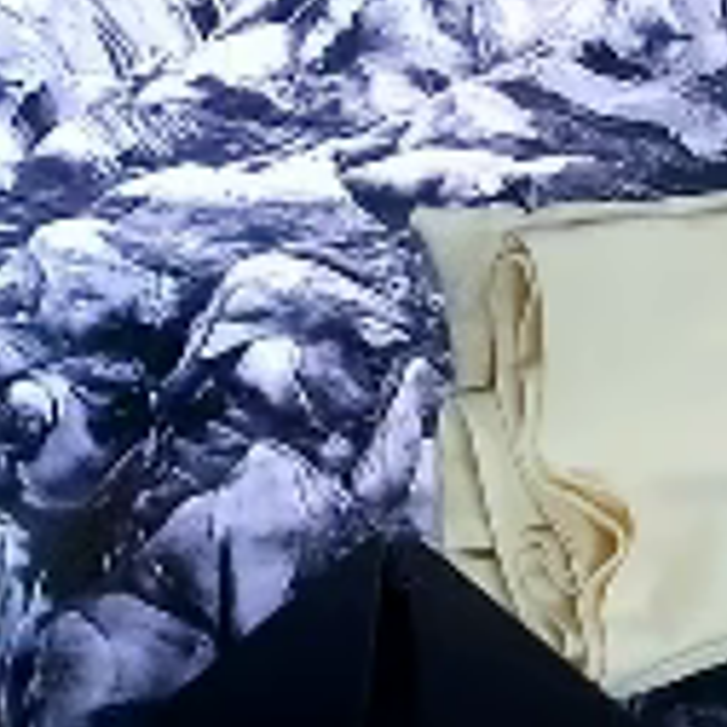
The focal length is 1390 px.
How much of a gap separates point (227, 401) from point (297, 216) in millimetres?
66

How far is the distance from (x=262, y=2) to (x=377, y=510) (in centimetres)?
17.5

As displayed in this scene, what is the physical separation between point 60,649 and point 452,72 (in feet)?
0.77

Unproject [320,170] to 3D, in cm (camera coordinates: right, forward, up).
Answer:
(-1.5, 46.5, 6.5)

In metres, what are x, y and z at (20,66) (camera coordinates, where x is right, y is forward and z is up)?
(-0.107, 0.430, 0.092)

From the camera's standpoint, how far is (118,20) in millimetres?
439

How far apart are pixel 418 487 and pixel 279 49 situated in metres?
0.16

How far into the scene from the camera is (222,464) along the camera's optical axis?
45.7 cm

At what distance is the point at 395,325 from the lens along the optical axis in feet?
1.56

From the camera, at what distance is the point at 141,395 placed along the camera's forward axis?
1.468 feet

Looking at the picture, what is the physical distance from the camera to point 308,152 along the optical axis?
1.520 ft

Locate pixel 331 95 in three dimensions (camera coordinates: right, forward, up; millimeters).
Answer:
(-11, 465, 90)

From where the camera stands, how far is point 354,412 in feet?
1.55

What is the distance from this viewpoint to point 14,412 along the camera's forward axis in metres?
0.43

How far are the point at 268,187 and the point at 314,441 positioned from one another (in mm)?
86

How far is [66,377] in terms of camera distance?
0.44m

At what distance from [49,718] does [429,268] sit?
194 mm

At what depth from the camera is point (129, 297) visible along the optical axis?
44.5cm
